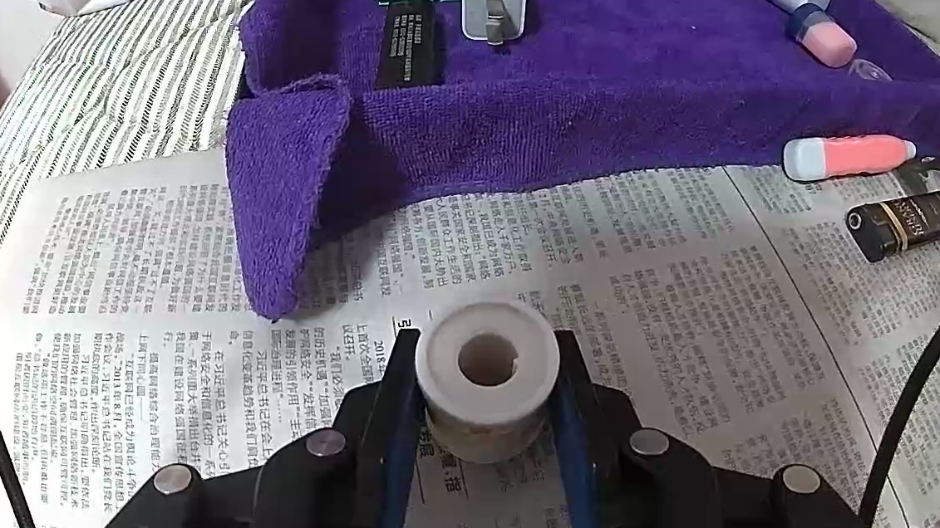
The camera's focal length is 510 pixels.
Q: Any idea how wide the white tape roll is?
A: 1.1 inches.
Q: Which one is closer to the lens, the newspaper or the white tape roll, in this image?
A: The white tape roll.
